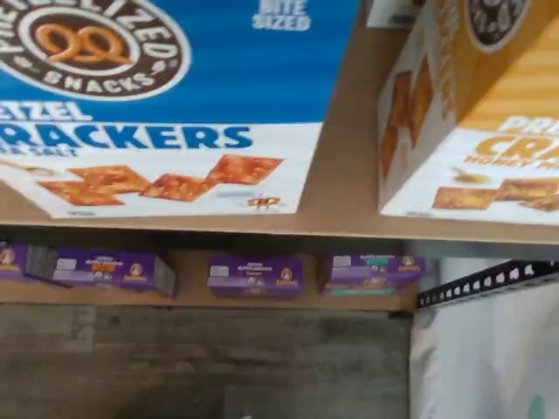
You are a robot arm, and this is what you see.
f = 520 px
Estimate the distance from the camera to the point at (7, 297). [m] 0.951 metres.
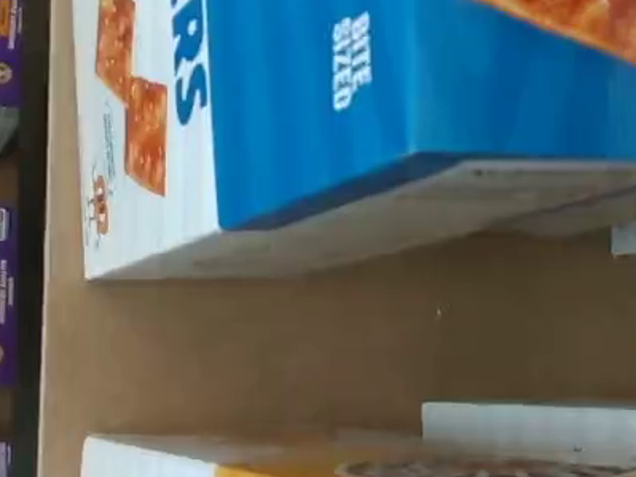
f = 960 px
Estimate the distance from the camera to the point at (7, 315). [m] 0.740 metres.
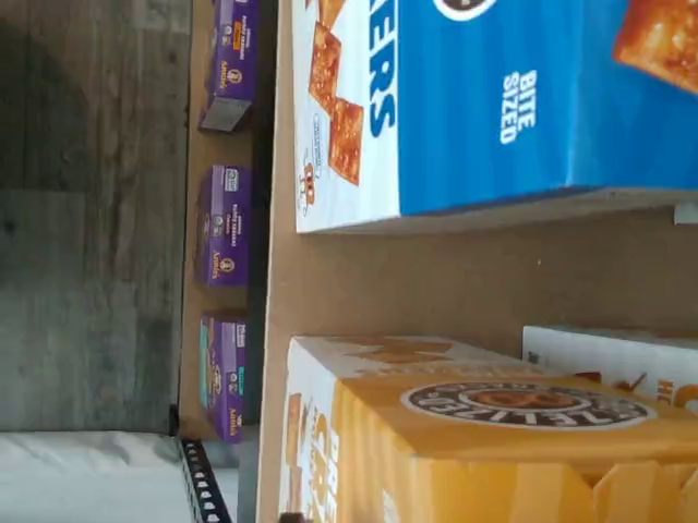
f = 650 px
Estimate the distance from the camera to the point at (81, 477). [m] 0.897 metres.
